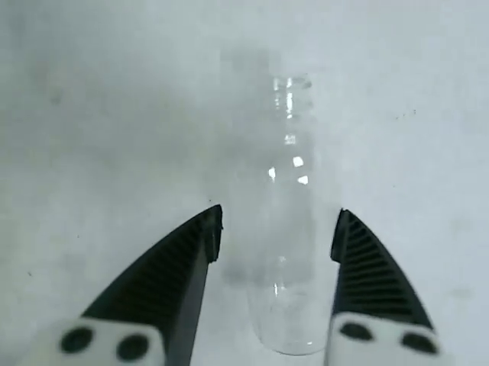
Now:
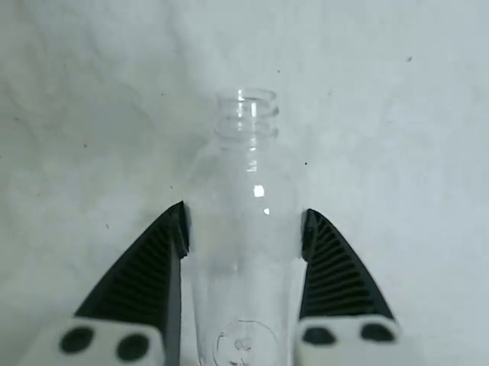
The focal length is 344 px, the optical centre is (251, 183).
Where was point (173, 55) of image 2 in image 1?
[46, 103]
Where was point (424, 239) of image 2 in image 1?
hidden
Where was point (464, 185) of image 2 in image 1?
[381, 209]
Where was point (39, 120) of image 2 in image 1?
out of view
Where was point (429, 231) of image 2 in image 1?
hidden
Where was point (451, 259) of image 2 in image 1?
hidden
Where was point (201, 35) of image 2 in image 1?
[69, 80]
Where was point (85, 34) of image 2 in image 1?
out of view
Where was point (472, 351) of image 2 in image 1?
out of view
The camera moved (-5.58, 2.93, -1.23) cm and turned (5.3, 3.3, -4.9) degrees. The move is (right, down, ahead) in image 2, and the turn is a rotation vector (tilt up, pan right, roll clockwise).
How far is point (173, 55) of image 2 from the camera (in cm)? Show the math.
In image 1: (46, 103)
Lens distortion: small
Without the rotation = (46, 103) rotated by (-5.3, -3.3, 4.9) degrees = (29, 115)
Shift in x = 29 - 173 = -144 px
Pixels from centre = 29 - 251 = -222 px
Depth = (focal length · move right - pixels from centre · move ahead) / shift = (344 · (-5.58) - (-222) · (-1.23)) / (-144) = (-1919.52 - 273.06) / (-144) = -2192.58 / (-144) = 15.2 cm
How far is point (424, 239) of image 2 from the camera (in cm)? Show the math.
In image 1: hidden, so can't triangulate
Depth by eye ≈ 17.8 cm
